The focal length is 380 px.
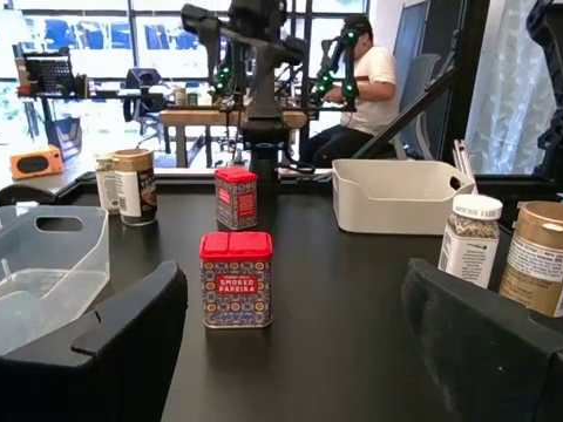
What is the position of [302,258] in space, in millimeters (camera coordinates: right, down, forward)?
(23, 56, 447)

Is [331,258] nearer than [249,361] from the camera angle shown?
No

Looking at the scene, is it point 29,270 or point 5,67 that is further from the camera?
point 5,67

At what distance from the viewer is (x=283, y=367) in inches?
11.51

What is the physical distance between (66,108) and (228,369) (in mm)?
3085

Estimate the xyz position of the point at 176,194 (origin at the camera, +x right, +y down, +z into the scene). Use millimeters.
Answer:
(-193, -31, 687)

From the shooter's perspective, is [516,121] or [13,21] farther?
[13,21]

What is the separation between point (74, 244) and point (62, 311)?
120 millimetres

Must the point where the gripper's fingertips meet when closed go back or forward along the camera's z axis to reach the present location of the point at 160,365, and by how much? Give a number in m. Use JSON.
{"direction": "back", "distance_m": 0.028}

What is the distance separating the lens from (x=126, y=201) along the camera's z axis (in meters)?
0.56

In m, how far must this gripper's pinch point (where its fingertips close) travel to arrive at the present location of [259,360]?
0.21

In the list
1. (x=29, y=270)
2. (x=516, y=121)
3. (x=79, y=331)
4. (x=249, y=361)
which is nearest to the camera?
(x=79, y=331)

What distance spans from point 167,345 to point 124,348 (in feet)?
0.07

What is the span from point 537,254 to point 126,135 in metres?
2.99

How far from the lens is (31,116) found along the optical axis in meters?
2.93

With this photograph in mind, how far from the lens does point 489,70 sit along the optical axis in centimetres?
233.7

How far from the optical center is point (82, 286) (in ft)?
1.20

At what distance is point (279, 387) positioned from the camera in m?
0.28

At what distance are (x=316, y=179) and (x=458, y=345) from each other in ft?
2.15

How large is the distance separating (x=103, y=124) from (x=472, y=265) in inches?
118.32

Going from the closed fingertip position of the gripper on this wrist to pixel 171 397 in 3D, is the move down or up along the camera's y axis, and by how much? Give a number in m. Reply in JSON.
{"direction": "down", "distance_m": 0.112}

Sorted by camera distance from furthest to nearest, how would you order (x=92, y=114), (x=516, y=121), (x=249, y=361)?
(x=92, y=114) → (x=516, y=121) → (x=249, y=361)

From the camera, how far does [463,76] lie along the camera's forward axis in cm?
73.1

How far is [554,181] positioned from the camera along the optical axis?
70.4cm

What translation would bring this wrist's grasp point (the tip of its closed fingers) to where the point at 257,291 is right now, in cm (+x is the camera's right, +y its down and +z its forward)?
(-2.6, 5.1, 23.1)

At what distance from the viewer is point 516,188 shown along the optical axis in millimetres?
711

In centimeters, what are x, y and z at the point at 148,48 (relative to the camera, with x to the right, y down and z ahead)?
(-107.3, -130.7, 300.8)
